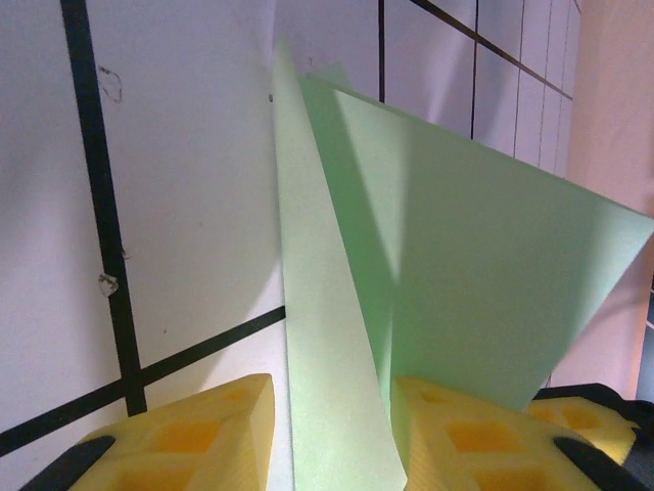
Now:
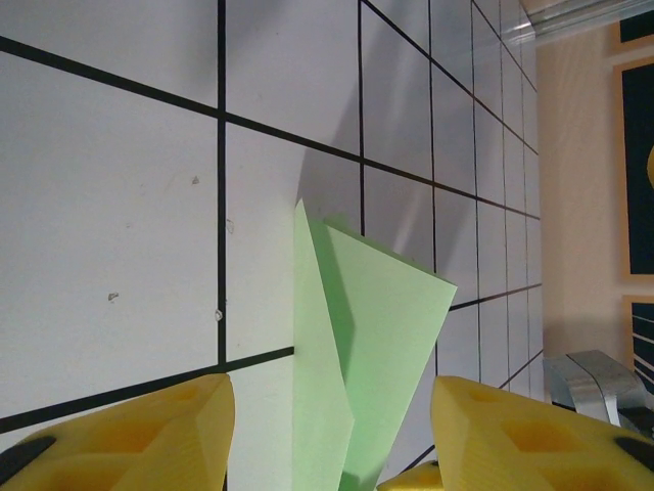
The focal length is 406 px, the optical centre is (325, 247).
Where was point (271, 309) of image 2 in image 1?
[228, 254]
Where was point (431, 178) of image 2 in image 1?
[474, 26]
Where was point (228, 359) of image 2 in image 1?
[145, 363]
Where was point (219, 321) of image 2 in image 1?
[111, 296]
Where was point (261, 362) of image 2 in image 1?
[216, 350]
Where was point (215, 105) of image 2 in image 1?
out of view
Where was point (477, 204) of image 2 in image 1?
[520, 74]
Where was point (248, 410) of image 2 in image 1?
hidden
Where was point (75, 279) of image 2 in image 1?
out of view
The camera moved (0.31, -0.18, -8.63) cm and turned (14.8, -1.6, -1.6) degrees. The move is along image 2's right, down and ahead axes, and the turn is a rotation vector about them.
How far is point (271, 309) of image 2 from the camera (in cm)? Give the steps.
Match in image 1: (228, 254)
Lens distortion: small
Corrected for the turn = (228, 254) rotated by (-14.8, 1.6, 1.6) degrees = (235, 359)
Disparity in y = 359 - 309 = 50 px
Pixels from centre = 359 - 247 = 112 px
Depth = (focal length * move down - pixels from centre * move ahead) / disparity = (406 * (-0.18) - 112 * (-8.63)) / 50 = (-73.08 - (-966.56)) / 50 = 893.48 / 50 = 17.9 cm
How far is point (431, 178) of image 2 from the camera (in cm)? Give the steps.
Match in image 1: (474, 26)
Lens distortion: small
Corrected for the turn = (474, 26) rotated by (-14.8, 1.6, 1.6) degrees = (476, 150)
Disparity in x = 476 - 431 = 45 px
Pixels from centre = 476 - 325 = 151 px
Depth = (focal length * move right - pixels from centre * move ahead) / disparity = (406 * 0.31 - 151 * (-8.63)) / 45 = (125.86 - (-1303.13)) / 45 = 1428.99 / 45 = 31.8 cm
